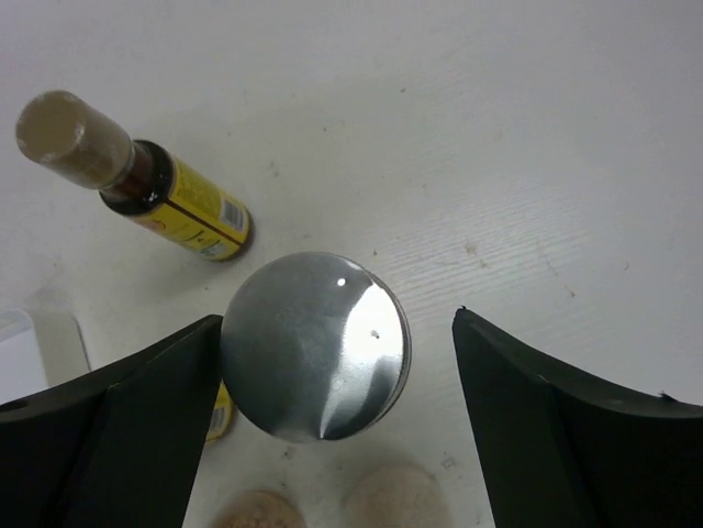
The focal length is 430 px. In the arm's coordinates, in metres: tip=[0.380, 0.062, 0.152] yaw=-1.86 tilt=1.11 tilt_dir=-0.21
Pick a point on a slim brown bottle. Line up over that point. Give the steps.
Slim brown bottle: pixel (145, 184)
Spot straight below the gripper: (338, 323)
Error right in the image ~ -0.089 m
Error up in the image ~ 0.064 m
Image right, in the arm's axes = (cos(yaw), sin(yaw)) = (cos(-1.86), sin(-1.86)) = (-0.285, -0.958)
Image up, in the arm's axes = (-sin(yaw), cos(yaw)) = (0.958, -0.285)
Move = error right * image right + error up * image up = -0.089 * (-0.285, -0.958) + 0.064 * (0.958, -0.285) = (0.087, 0.067) m
Target = tip + move = (0.380, 0.062) + (0.087, 0.067) = (0.467, 0.129) m
Distance to move = sqrt(0.087**2 + 0.067**2) = 0.110 m
Already lined up (within 0.02 m)? 0.110 >= 0.02, so no
